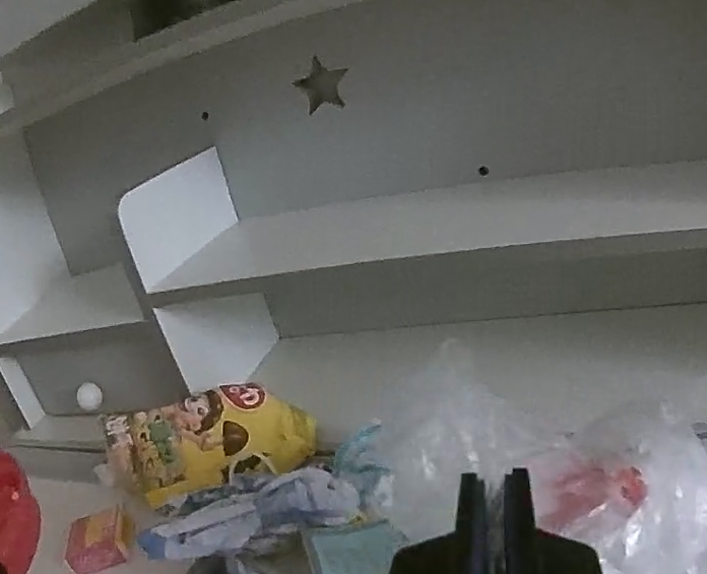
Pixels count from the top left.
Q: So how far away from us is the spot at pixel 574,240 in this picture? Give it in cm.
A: approximately 34.1 cm
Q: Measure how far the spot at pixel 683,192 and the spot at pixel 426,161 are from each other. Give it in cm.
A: approximately 20.3 cm
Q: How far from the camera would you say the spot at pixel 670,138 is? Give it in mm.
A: approximately 410 mm
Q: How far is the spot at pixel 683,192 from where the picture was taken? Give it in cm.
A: approximately 36.5 cm
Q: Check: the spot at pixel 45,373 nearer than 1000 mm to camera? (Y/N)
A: Y
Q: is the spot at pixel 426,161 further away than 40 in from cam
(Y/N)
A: N
